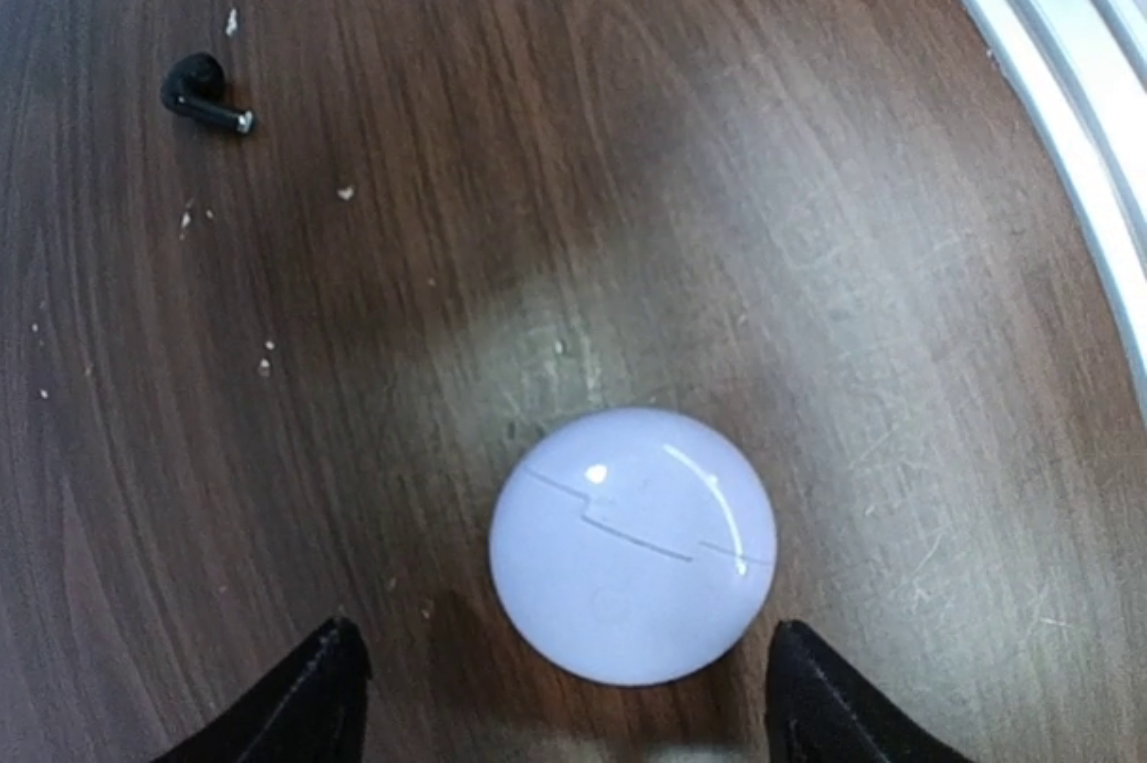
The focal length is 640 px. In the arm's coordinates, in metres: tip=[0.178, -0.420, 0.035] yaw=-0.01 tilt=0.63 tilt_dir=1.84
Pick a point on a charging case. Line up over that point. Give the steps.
Charging case: pixel (633, 542)
Going straight down, the gripper lands at: (572, 647)
Gap right in the image ≈ 0.010 m
Gap up in the image ≈ 0.019 m
Image right, in the arm's axes = (cos(yaw), sin(yaw)) = (cos(-0.01), sin(-0.01)) = (1.000, -0.010)
Image up, in the arm's axes = (-sin(yaw), cos(yaw)) = (0.010, 1.000)
Move = gap right × image right + gap up × image up = 0.010 × (1.000, -0.010) + 0.019 × (0.010, 1.000) = (0.010, 0.019) m
New position = tip + move = (0.178, -0.420) + (0.010, 0.019) = (0.188, -0.401) m
Length of the move = √(0.010² + 0.019²) = 0.021 m
Lined up to begin with (within 0.02 m)? 0.021 ≥ 0.02, so no
